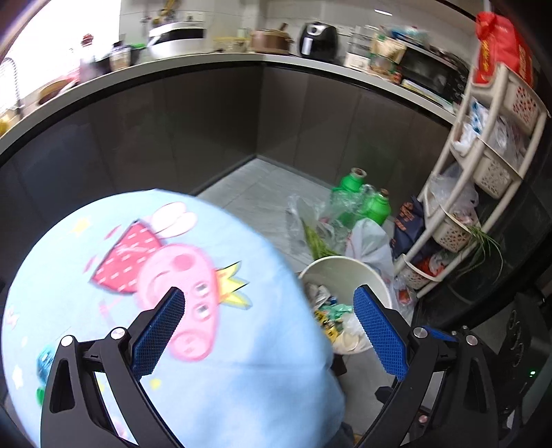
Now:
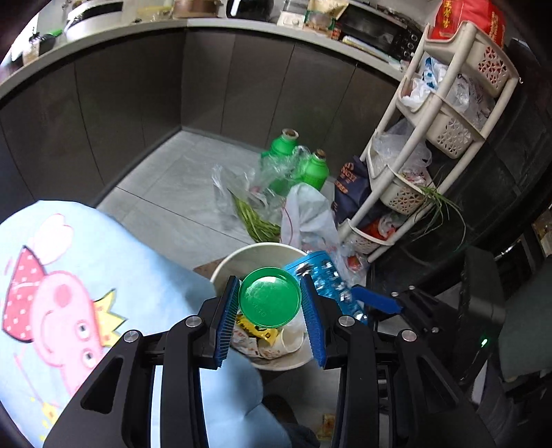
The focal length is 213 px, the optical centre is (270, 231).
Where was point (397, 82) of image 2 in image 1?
[451, 125]
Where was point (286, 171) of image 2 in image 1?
[354, 205]
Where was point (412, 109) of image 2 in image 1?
[462, 153]
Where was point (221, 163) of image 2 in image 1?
[296, 193]
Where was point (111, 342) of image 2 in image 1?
[229, 299]
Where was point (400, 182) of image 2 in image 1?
[450, 221]
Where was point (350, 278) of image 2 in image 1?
[399, 310]
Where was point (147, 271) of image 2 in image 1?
[266, 254]
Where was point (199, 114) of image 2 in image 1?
[275, 145]
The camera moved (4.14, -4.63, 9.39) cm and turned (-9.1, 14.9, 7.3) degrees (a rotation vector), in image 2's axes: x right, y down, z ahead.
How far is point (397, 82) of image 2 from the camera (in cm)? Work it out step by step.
In image 1: (451, 125)
Lens distortion: too large to triangulate
Depth ≈ 66.4 cm
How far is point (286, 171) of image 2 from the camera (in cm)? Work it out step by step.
In image 1: (354, 205)
Lens distortion: small
Corrected for the turn = (354, 205) rotated by (9.1, -14.9, -7.3) degrees = (291, 166)
Shift in x = 291 − 286 = 5 px, too small to triangulate
Depth ≈ 77.2 cm
